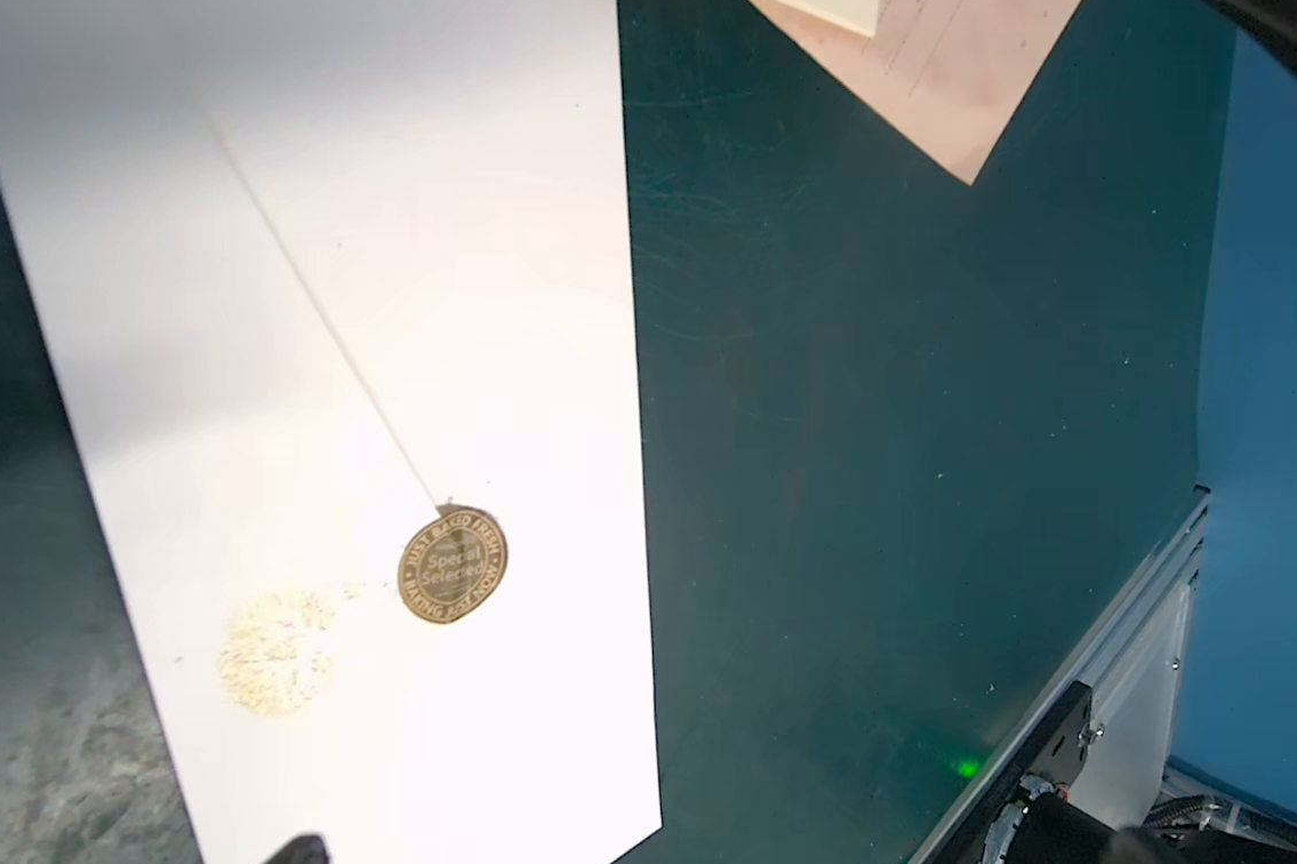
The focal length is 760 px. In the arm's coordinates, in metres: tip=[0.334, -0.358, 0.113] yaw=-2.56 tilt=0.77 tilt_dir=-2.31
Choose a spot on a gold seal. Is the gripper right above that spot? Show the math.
Gold seal: pixel (454, 553)
Going straight down, the gripper lands at: (410, 558)
Gap right in the picture ≈ 0.010 m
Gap up in the picture ≈ -0.002 m
Picture right, in the arm's axes = (cos(yaw), sin(yaw)) = (cos(-2.56), sin(-2.56)) = (-0.836, -0.549)
Picture up, in the arm's axes = (-sin(yaw), cos(yaw)) = (0.549, -0.836)
Move = gap right × picture right + gap up × picture up = 0.010 × (-0.836, -0.549) + (-0.002) × (0.549, -0.836) = (-0.009, -0.004) m
New position = tip + move = (0.334, -0.358) + (-0.009, -0.004) = (0.325, -0.362) m
Distance to move = √((-0.009)² + (-0.004)²) = 0.010 m
Lined up (within 0.02 m)? 0.010 < 0.02, so yes
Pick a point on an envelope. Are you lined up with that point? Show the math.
Envelope: pixel (310, 143)
Going straight down, the gripper lands at: (410, 558)
Gap right in the picture ≈ -0.008 m
Gap up in the picture ≈ 0.078 m
Picture right, in the arm's axes = (cos(yaw), sin(yaw)) = (cos(-2.56), sin(-2.56)) = (-0.836, -0.549)
Picture up, in the arm's axes = (-sin(yaw), cos(yaw)) = (0.549, -0.836)
Move = gap right × picture right + gap up × picture up = -0.008 × (-0.836, -0.549) + 0.078 × (0.549, -0.836) = (0.050, -0.061) m
New position = tip + move = (0.334, -0.358) + (0.050, -0.061) = (0.384, -0.419) m
Distance to move = √(0.050² + (-0.061)²) = 0.079 m
Lined up (within 0.02 m)? 0.079 ≥ 0.02, so no
